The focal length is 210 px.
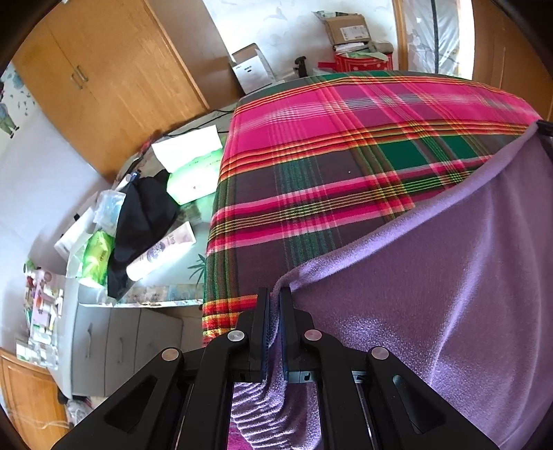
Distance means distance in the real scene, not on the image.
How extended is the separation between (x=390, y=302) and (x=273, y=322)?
0.207 ft

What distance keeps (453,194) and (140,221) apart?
49.7 cm

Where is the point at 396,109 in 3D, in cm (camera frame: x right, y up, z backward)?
(14.3, 15.3, -19.0)

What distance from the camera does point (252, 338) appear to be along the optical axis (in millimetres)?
76

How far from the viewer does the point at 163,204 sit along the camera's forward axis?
0.393 m

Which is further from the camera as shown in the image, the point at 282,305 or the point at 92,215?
the point at 92,215

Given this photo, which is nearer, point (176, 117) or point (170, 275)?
point (170, 275)

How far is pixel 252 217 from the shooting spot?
0.165 metres

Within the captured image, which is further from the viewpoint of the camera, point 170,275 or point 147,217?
point 147,217

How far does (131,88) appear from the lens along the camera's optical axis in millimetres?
507

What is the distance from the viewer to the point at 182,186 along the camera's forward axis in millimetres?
360

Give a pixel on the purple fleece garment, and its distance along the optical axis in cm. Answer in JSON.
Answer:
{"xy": [449, 277], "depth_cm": 9.1}

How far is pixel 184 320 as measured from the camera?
901 mm

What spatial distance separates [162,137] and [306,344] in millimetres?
816

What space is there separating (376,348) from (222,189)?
17.6cm

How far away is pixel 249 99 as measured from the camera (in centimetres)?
29.0

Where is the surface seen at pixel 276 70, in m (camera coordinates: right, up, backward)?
(0.001, 0.930, -0.920)

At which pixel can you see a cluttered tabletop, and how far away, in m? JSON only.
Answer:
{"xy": [166, 221], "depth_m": 0.384}

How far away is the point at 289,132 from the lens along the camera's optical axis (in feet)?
0.680
